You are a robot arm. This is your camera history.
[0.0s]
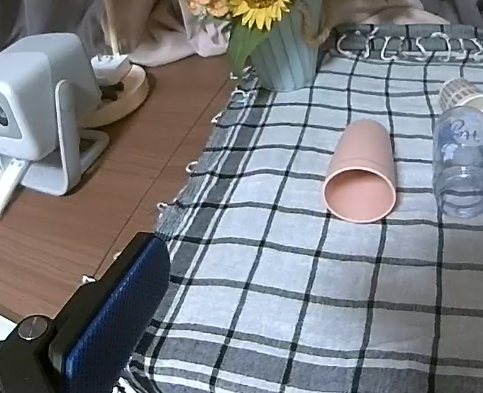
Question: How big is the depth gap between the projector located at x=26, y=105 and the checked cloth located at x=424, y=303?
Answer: The offset in depth of the projector located at x=26, y=105 relative to the checked cloth located at x=424, y=303 is 12.2 centimeters.

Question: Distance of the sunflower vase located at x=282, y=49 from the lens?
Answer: Along the camera's viewing axis, the sunflower vase located at x=282, y=49 is 60.4 centimeters out.

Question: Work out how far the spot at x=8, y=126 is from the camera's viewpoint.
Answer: The z-distance from the camera to the spot at x=8, y=126 is 48.8 centimeters.

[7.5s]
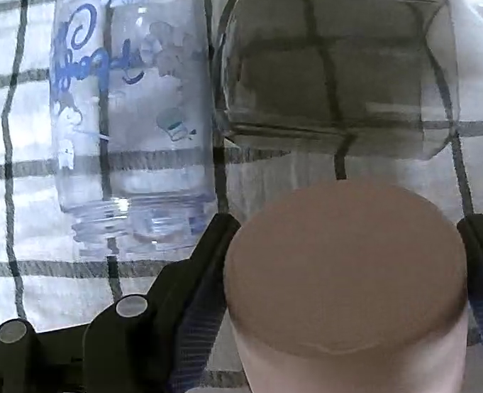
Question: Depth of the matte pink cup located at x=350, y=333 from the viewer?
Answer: The distance between the lens and the matte pink cup located at x=350, y=333 is 8.2 centimeters.

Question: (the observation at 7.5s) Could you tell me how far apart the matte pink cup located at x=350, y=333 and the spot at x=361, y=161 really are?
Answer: The segment joining the matte pink cup located at x=350, y=333 and the spot at x=361, y=161 has a length of 12.6 centimeters.

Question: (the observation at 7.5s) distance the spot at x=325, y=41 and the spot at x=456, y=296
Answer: The distance of the spot at x=325, y=41 from the spot at x=456, y=296 is about 15.4 centimeters.

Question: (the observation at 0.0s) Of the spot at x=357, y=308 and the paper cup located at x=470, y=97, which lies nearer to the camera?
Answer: Of the spot at x=357, y=308 and the paper cup located at x=470, y=97, the one in front from the camera's view is the spot at x=357, y=308.

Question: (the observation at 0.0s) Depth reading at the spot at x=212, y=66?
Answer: Measured from the camera, the spot at x=212, y=66 is 79.1 centimeters away.

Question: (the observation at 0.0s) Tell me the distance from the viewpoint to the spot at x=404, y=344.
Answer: The spot at x=404, y=344 has a depth from the camera of 32.9 centimeters.

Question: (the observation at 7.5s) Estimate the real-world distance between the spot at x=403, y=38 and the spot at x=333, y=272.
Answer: Measured point to point, the spot at x=403, y=38 and the spot at x=333, y=272 are 15.6 centimeters apart.

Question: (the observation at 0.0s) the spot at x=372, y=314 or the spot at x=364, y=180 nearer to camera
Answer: Between the spot at x=372, y=314 and the spot at x=364, y=180, the one more in the foreground is the spot at x=372, y=314.

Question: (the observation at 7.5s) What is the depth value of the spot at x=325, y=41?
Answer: Along the camera's viewing axis, the spot at x=325, y=41 is 20.1 centimeters out.

